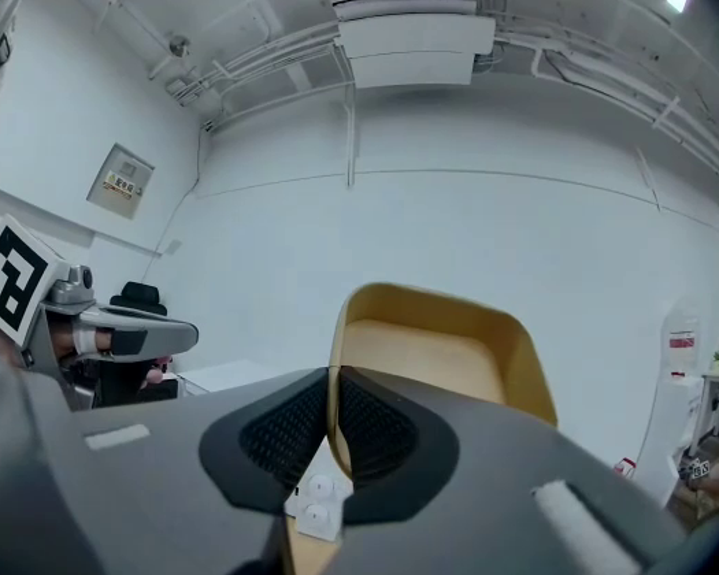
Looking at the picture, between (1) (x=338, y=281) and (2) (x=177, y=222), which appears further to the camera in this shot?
(2) (x=177, y=222)

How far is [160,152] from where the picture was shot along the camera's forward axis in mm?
1178

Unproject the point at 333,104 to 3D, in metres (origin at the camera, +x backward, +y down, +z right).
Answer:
(-1.403, -1.616, -0.202)

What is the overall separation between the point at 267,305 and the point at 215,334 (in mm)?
530

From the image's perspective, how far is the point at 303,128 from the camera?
4.685 ft

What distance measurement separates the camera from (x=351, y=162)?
4.106 feet

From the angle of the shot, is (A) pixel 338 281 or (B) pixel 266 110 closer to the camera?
(A) pixel 338 281

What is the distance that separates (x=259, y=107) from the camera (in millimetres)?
1425

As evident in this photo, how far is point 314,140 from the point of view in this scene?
137.9 cm

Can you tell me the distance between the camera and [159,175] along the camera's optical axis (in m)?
1.25

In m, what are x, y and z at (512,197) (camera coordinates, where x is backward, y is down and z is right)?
(-1.035, -0.514, 0.948)

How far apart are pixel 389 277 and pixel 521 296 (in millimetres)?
729

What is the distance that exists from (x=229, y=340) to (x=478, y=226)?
1.77m

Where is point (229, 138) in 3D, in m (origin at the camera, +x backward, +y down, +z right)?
(-1.644, -1.610, -1.417)

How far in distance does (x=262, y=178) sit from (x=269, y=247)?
25.55 inches

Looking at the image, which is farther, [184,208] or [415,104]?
[184,208]

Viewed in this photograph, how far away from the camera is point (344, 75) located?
4.048ft

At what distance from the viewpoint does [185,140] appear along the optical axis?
1378 millimetres

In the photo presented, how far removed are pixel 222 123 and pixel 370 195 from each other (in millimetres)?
2040

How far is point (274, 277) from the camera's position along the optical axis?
127.9cm

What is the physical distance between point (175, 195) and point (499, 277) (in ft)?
9.08
